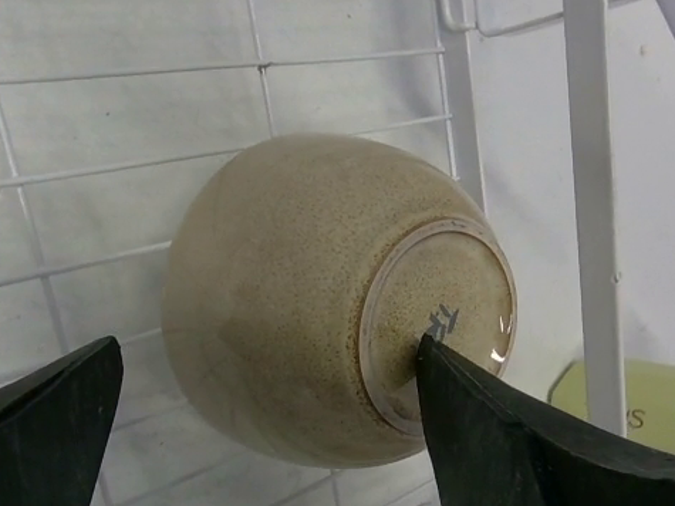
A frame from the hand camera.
What's the along-axis gap between the gripper tips and the dish rack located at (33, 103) in cm? A rough figure will do.
roughly 9 centimetres
Give the horizontal offset in the image from the fingertips to the dish rack. Use cm. A rough figure will do.
8 centimetres left
does the gripper need to shift right to line up with the cream-beige speckled bowl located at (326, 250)
yep
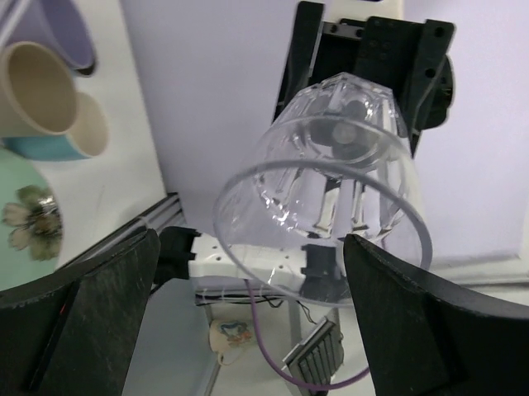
What's the along-axis gap between the gripper tips and the light-blue cup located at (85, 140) in cm? A rough figure will do.
roughly 25 centimetres
Give the horizontal offset in the image from the fingertips to the mint-green plate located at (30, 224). Use cm. A rough figure will do.
30 centimetres left
does the gripper need to shift right to line up with the light-blue cup
nope
